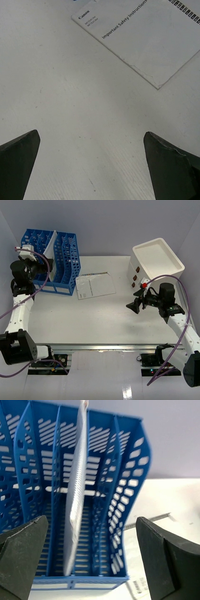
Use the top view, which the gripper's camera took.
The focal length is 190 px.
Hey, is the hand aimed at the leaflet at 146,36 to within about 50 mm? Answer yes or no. no
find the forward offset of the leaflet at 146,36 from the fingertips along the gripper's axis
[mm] I'd say 294 mm.
